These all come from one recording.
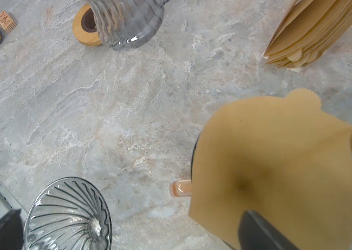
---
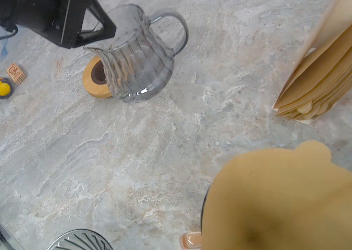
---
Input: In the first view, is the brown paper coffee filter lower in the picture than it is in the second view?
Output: no
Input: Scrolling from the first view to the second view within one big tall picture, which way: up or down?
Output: up
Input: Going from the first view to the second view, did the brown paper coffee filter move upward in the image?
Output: no
